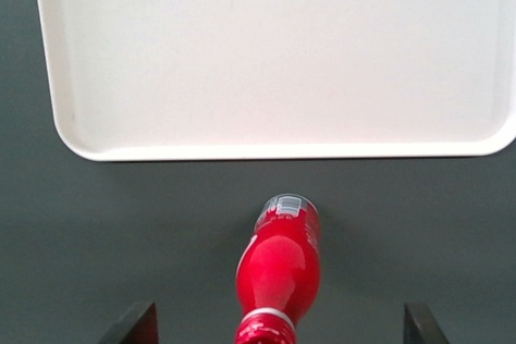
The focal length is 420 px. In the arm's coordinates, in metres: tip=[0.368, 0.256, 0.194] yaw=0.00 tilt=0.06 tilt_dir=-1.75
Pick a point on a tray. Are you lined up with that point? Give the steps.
Tray: pixel (218, 32)
Where the gripper would land: (294, 183)
Gap right in the picture ≈ -0.057 m
Gap up in the picture ≈ 0.124 m
Picture right, in the arm's axes = (cos(yaw), sin(yaw)) = (cos(0.00), sin(0.00)) = (1.000, 0.000)
Picture up, in the arm's axes = (-sin(yaw), cos(yaw)) = (0.000, 1.000)
Move = gap right × picture right + gap up × picture up = -0.057 × (1.000, 0.000) + 0.124 × (0.000, 1.000) = (-0.057, 0.124) m
New position = tip + move = (0.368, 0.256) + (-0.057, 0.124) = (0.311, 0.380) m
Length of the move = √((-0.057)² + 0.124²) = 0.136 m
Lined up (within 0.02 m)? 0.136 ≥ 0.02, so no
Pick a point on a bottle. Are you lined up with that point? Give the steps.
Bottle: pixel (279, 274)
Where the gripper would land: (294, 183)
Gap right in the picture ≈ -0.005 m
Gap up in the picture ≈ -0.024 m
Picture right, in the arm's axes = (cos(yaw), sin(yaw)) = (cos(0.00), sin(0.00)) = (1.000, 0.000)
Picture up, in the arm's axes = (-sin(yaw), cos(yaw)) = (0.000, 1.000)
Move = gap right × picture right + gap up × picture up = -0.005 × (1.000, 0.000) + (-0.024) × (0.000, 1.000) = (-0.005, -0.024) m
New position = tip + move = (0.368, 0.256) + (-0.005, -0.024) = (0.363, 0.232) m
Length of the move = √((-0.005)² + (-0.024)²) = 0.025 m
Lined up (within 0.02 m)? 0.025 ≥ 0.02, so no
